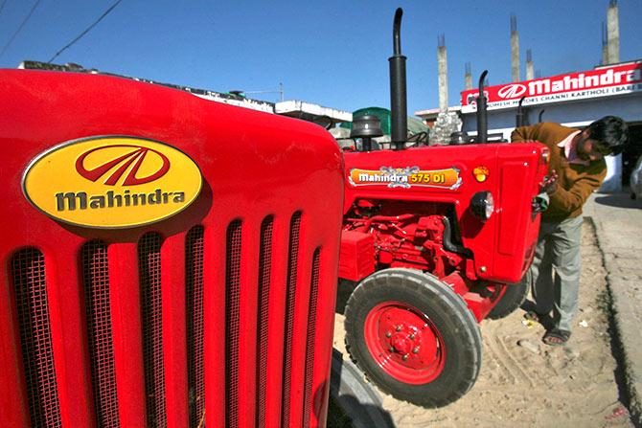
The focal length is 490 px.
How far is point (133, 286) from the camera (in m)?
1.122
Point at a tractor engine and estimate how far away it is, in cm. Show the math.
Pixel: (407, 236)
Opposite edges: (349, 213), (465, 259)
Size in the image = sqrt((465 - 349)**2 + (259 - 213)**2) = 125 px
True size ~ 73.9 cm
Depth = focal length * true size / size in the image = 490 * 73.9 / 125 = 289.7 cm
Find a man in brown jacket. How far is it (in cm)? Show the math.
Pixel: (566, 214)
Opposite edges: (547, 344), (578, 129)
Size in the image = sqrt((578 - 547)**2 + (344 - 129)**2) = 217 px
True size ~ 136.1 cm
Depth = focal length * true size / size in the image = 490 * 136.1 / 217 = 307.3 cm
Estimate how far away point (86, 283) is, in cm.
109.3
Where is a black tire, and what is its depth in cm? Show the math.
Pixel: (438, 321)
Opposite edges: (363, 280), (469, 389)
Size in the image = sqrt((469 - 363)**2 + (389 - 280)**2) = 152 px
True size ~ 76.5 cm
Depth = focal length * true size / size in the image = 490 * 76.5 / 152 = 246.6 cm
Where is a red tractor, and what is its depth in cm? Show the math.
Pixel: (434, 250)
Opposite edges: (400, 9), (414, 402)
Size in the image = sqrt((414 - 400)**2 + (402 - 9)**2) = 393 px
True size ~ 211.2 cm
Depth = focal length * true size / size in the image = 490 * 211.2 / 393 = 263.3 cm
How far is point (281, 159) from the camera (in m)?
1.313
